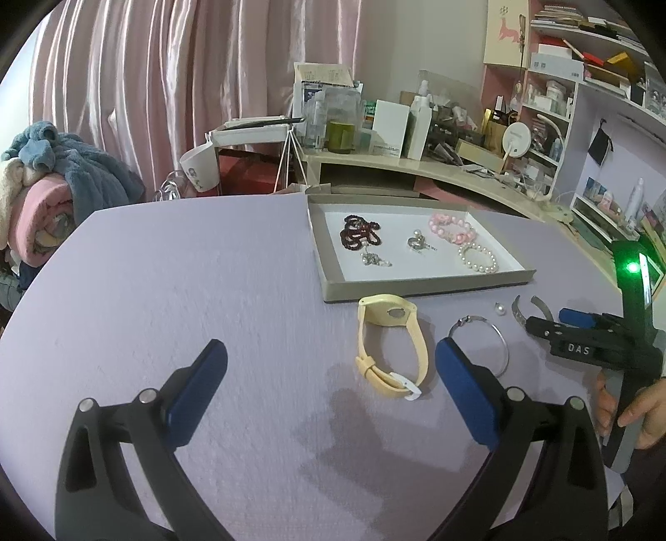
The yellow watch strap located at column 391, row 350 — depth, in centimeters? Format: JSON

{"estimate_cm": 20.3}

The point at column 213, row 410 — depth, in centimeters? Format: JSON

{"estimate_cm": 14.5}

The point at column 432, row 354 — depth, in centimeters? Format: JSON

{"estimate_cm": 20.0}

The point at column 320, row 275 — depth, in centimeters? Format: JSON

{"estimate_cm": 24.0}

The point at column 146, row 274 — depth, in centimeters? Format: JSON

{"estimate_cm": 23.8}

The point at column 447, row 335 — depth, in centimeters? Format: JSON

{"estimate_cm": 21.8}

